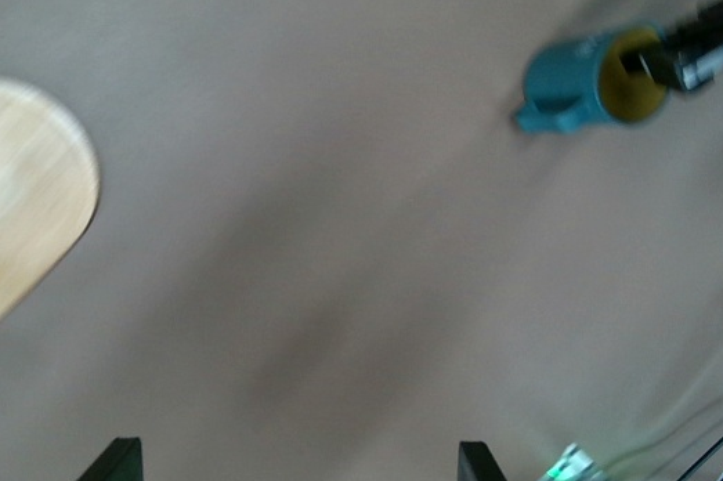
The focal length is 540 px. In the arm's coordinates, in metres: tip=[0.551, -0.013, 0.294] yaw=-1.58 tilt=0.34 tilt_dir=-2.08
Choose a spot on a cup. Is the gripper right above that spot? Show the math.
Cup: pixel (578, 85)
Going straight down, the gripper lands at: (217, 239)
Error right in the image ≈ 0.290 m
Error up in the image ≈ 0.119 m
Image right, in the arm's axes = (cos(yaw), sin(yaw)) = (cos(-1.58), sin(-1.58)) = (-0.009, -1.000)
Image up, in the arm's axes = (-sin(yaw), cos(yaw)) = (1.000, -0.009)
Move = error right × image right + error up × image up = 0.290 × (-0.009, -1.000) + 0.119 × (1.000, -0.009) = (0.116, -0.291) m
Goal = tip + move = (0.551, -0.013) + (0.116, -0.291) = (0.667, -0.304) m
Distance to move = √(0.116² + (-0.291)²) = 0.313 m
Lined up (within 0.02 m)? 0.313 ≥ 0.02, so no
